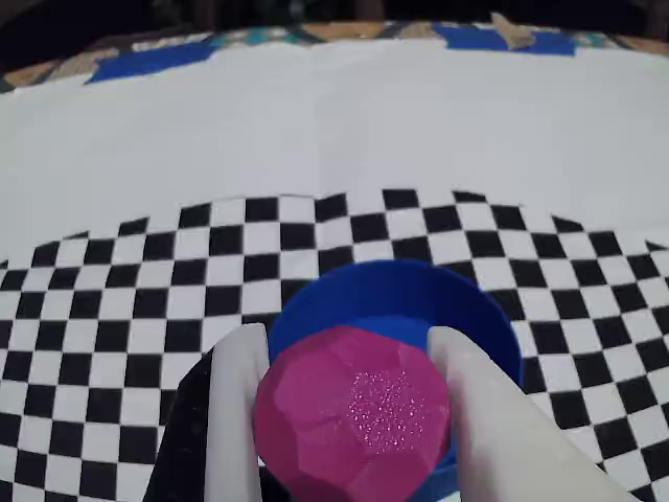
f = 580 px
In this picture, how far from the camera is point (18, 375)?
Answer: 23.9 cm.
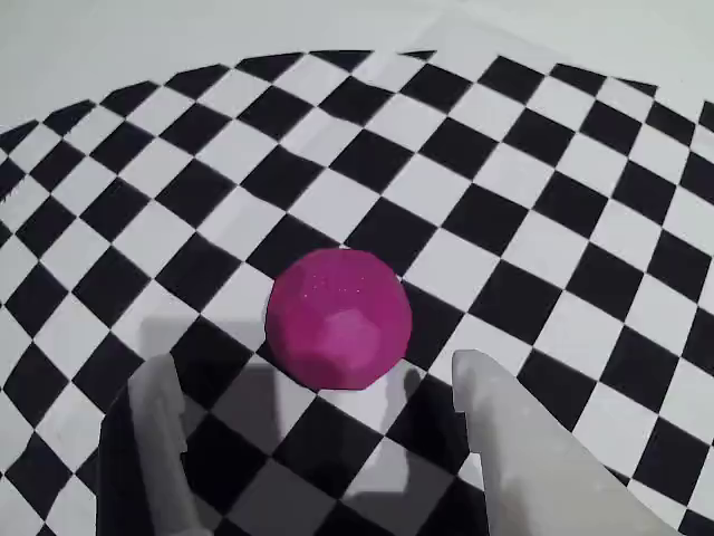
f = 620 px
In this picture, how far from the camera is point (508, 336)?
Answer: 15.9 cm.
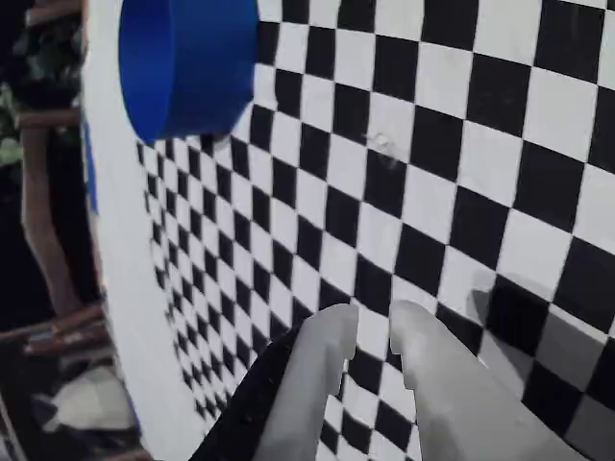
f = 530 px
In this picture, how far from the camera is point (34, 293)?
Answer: 102.3 cm.
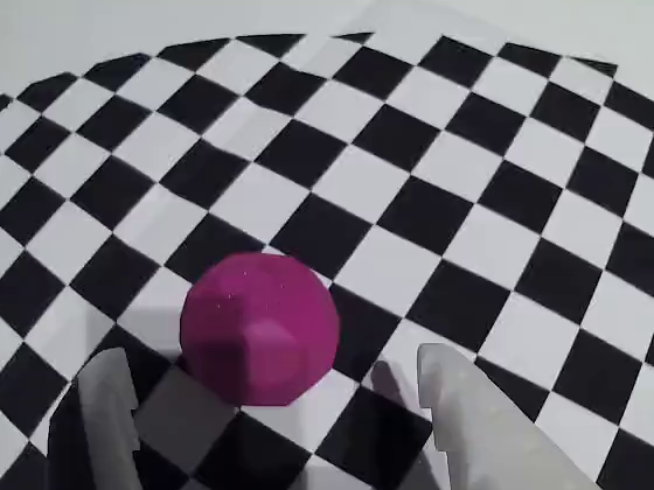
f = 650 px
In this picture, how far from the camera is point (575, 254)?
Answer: 16.2 cm.
